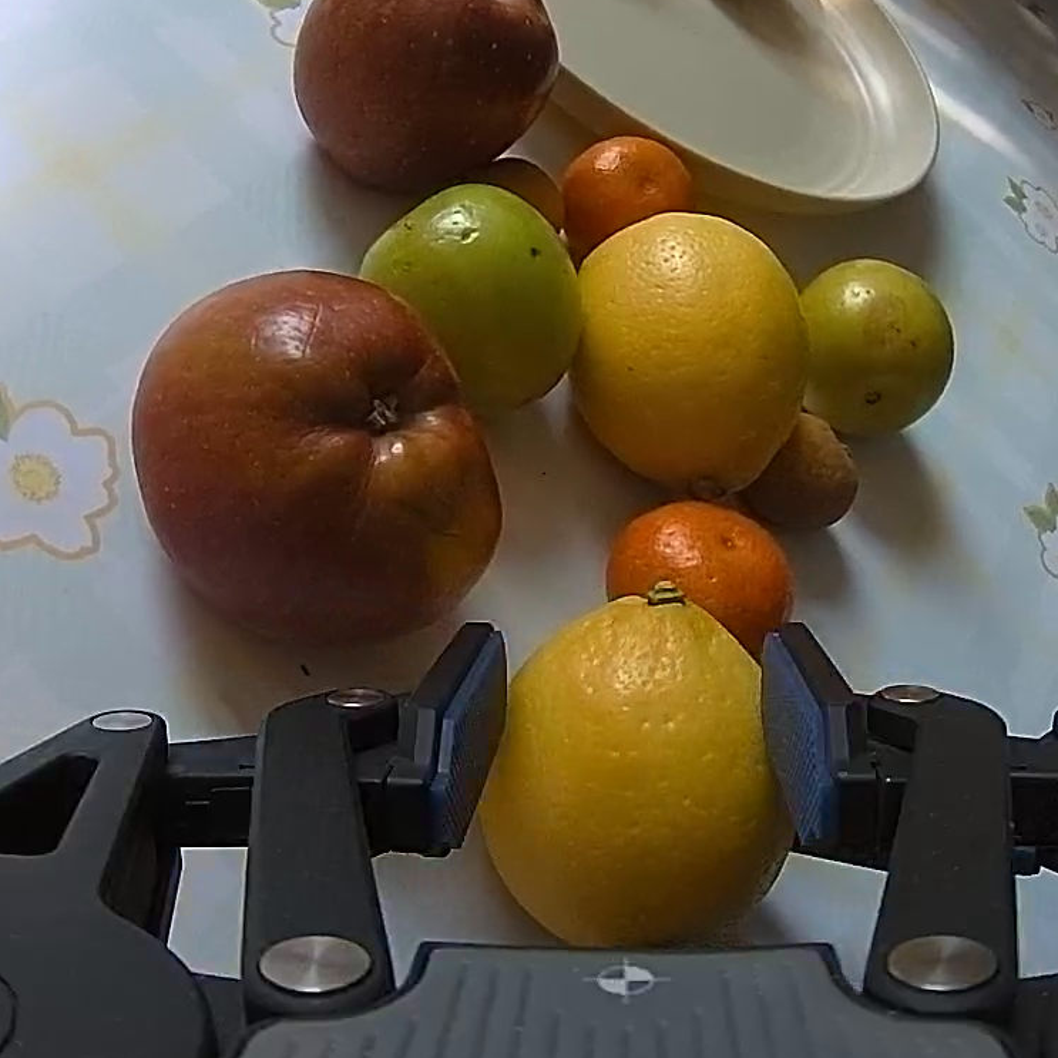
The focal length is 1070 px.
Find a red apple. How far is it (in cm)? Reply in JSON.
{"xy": [311, 459], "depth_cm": 15.4}
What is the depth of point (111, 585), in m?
0.177
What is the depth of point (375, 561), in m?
0.159
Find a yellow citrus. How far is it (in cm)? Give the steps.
Pixel: (691, 356)
Edges: (578, 345), (806, 364)
Apparent span = √((806 - 578)² + (364 - 345)²) = 229 px
Real span ≈ 5.1 cm
Depth = focal length × real span / apparent span = 1070 × 5.1 / 229 = 23.8 cm
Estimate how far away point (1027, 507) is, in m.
0.325
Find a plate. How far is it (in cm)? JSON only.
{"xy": [793, 93], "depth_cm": 38.1}
